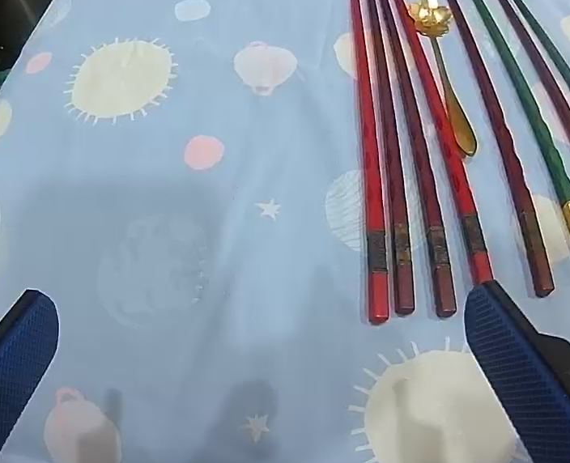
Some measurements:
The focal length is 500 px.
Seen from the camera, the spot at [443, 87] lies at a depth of 10.0 in.
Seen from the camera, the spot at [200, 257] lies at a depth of 8.3 in.
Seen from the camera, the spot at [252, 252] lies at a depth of 8.3 in.
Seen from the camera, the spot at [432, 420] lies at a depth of 6.9 in.
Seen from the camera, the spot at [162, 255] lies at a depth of 8.3 in.
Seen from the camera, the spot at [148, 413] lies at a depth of 7.1 in.
